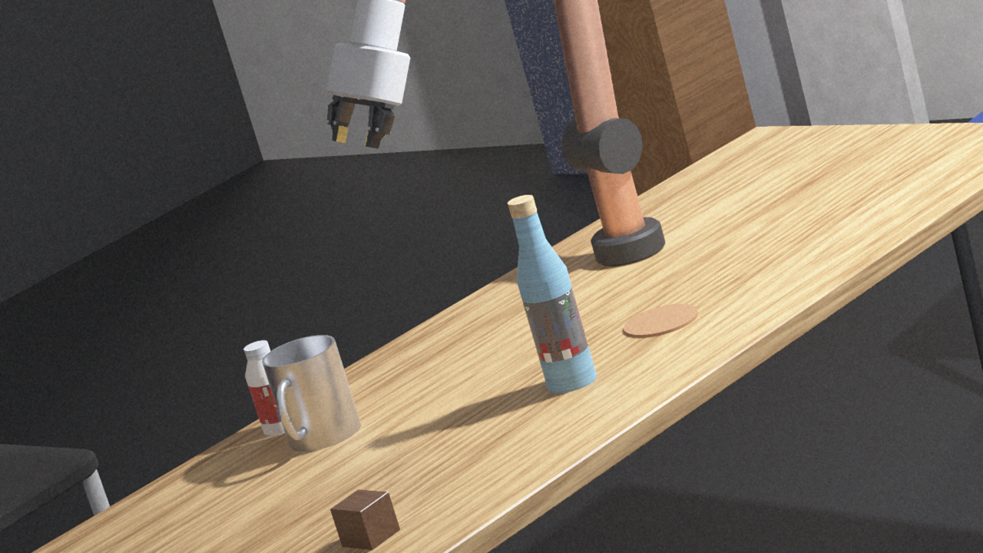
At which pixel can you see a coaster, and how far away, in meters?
(660, 320), 2.879 meters

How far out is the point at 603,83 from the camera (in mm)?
3086

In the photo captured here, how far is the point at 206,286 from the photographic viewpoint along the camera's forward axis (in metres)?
6.174

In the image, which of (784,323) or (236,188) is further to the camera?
(236,188)

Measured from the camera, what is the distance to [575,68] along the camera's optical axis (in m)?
3.081

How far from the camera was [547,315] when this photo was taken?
2718 millimetres

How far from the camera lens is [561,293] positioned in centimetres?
271.6

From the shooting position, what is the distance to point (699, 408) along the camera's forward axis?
4.440 m

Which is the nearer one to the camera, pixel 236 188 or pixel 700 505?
pixel 700 505

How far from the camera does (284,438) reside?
2.865 metres

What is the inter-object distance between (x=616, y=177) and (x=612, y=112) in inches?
3.41

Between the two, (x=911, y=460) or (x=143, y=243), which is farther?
(x=143, y=243)

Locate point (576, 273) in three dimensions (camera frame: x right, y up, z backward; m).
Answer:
(0.114, 0.004, -3.157)

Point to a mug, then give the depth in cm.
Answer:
(312, 393), 277.3 cm

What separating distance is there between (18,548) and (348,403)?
211.6 cm

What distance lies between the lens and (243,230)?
21.671 feet

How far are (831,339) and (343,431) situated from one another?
6.496ft

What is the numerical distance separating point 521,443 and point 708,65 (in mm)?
2763

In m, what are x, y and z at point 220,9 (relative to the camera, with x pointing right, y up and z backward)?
(-0.825, 0.814, -7.196)
